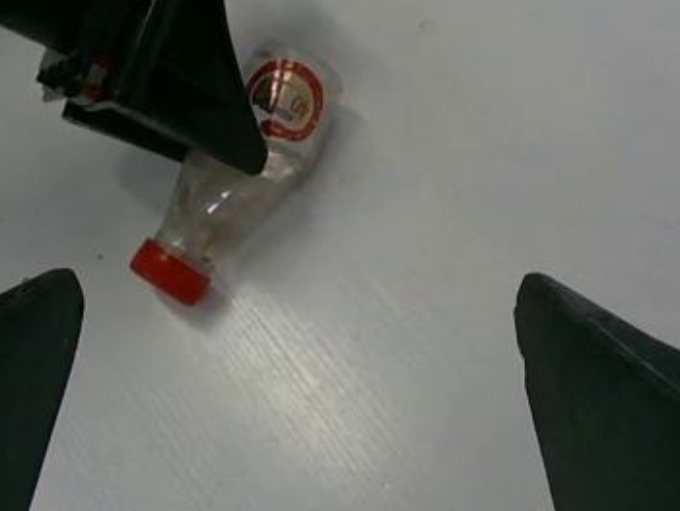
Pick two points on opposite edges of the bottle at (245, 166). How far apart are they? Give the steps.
Physical size: about 14.5 cm
Edge pixels: (165, 290), (317, 57)
Size in the image = sqrt((317 - 165)^2 + (290 - 57)^2) = 278 px
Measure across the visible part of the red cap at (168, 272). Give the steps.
Physical size: about 3.8 cm
Edge pixels: (138, 253), (202, 294)
Size in the image = sqrt((202 - 138)^2 + (294 - 253)^2) = 76 px
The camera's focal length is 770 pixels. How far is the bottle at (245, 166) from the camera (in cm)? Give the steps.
Depth = focal length * physical size / size in the image = 770 * 14.5 / 278 = 40.2 cm
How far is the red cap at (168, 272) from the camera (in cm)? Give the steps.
Depth = focal length * physical size / size in the image = 770 * 3.8 / 76 = 38.5 cm
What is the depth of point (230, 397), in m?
0.378
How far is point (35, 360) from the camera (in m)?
0.128
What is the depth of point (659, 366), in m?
0.095
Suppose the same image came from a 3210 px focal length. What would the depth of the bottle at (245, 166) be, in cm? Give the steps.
Depth = focal length * physical size / size in the image = 3210 * 14.5 / 278 = 167.4 cm
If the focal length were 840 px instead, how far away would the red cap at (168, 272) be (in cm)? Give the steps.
Depth = focal length * physical size / size in the image = 840 * 3.8 / 76 = 42.0 cm
